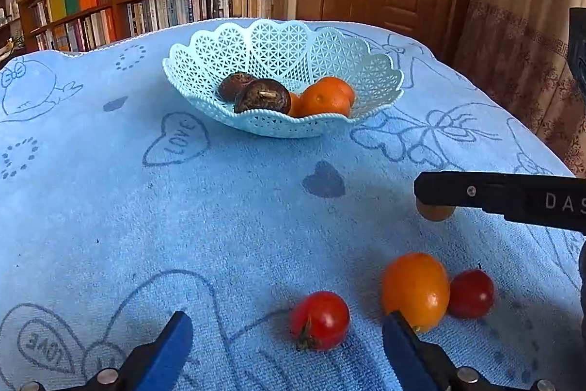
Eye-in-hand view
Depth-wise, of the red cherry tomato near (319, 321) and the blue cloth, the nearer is the red cherry tomato.
